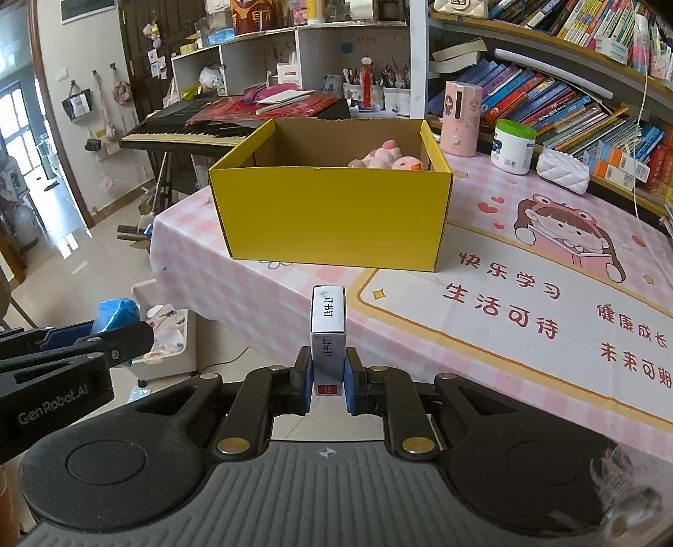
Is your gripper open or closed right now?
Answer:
It is closed around a small, narrow box.
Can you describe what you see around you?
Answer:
You are in a room with a table covered by a pink checked cloth printed with Chinese text and a cartoon girl. A yellow box with pink plush toys inside sits on the table, and crowded bookshelves and a keyboard are behind it. Your gripper is in the foreground, holding a small, mostly white box.
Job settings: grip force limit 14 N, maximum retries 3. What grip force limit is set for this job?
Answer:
14 N
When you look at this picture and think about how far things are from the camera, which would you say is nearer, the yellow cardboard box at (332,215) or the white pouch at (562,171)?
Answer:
The closer one is the yellow cardboard box.
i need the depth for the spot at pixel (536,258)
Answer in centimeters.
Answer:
Close to 35.1cm.
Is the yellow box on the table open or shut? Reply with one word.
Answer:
Open
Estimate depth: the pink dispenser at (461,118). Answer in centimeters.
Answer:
Roughly 55.8cm from the viewpoint.
